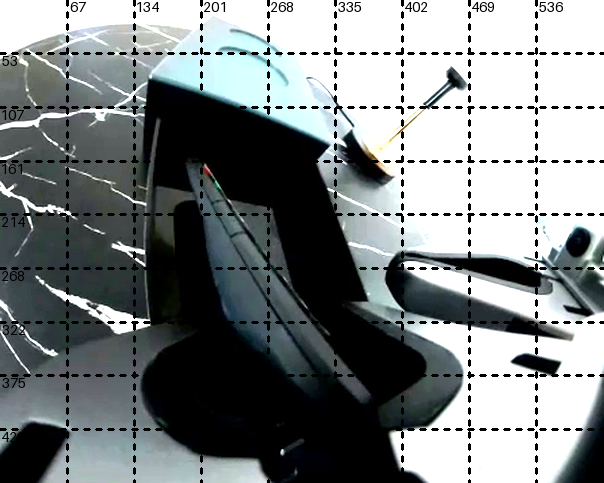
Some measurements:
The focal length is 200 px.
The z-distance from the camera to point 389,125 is 48.5 centimetres.
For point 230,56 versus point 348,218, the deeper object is point 348,218.
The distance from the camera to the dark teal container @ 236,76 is 13.4 centimetres.
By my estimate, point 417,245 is 34.0 centimetres from the camera.
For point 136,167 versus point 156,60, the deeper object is point 156,60.
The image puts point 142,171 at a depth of 13.1 centimetres.
